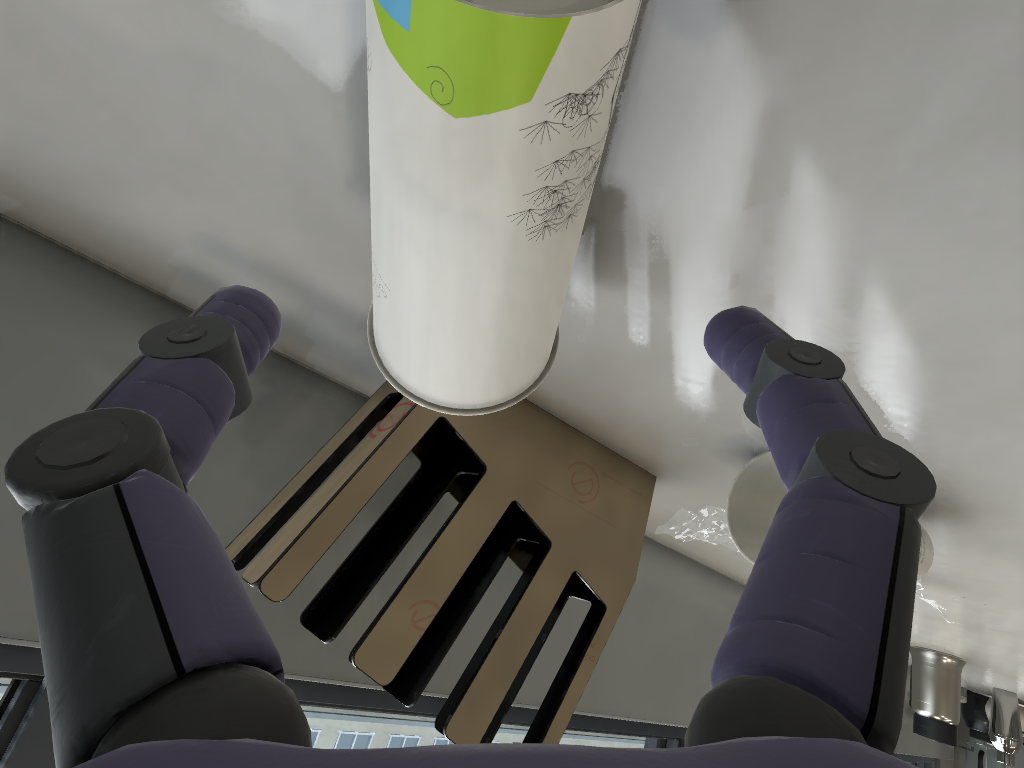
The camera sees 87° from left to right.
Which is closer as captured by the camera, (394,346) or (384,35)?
(384,35)

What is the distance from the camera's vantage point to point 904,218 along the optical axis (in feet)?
0.598

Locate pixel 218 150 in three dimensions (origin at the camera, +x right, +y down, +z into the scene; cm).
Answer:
(-14.4, -11.5, 26.3)

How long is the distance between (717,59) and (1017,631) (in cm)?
105.4

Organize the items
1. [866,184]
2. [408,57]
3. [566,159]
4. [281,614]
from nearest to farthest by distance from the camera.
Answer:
[408,57], [566,159], [866,184], [281,614]

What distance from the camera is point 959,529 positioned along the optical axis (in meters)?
0.456

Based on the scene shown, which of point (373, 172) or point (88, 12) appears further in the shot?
point (88, 12)

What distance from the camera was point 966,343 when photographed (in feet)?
0.762

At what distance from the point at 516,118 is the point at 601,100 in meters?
0.023

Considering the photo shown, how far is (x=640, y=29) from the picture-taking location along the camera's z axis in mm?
150

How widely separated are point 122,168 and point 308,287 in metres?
0.123

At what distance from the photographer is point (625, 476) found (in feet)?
1.812

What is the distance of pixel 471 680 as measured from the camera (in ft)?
1.360

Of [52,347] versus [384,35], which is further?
[52,347]

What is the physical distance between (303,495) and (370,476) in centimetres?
10.5

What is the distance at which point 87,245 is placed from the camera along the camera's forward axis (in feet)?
1.447

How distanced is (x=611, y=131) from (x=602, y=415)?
29.6cm

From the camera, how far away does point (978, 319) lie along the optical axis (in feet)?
0.710

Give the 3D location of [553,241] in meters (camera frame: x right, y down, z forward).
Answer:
(0.012, -0.042, 0.158)

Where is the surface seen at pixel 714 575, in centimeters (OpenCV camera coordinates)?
(43.5, 41.1, 114.8)

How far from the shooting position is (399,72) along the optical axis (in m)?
0.115

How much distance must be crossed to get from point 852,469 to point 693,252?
163 mm

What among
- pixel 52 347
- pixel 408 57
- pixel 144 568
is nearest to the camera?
pixel 144 568
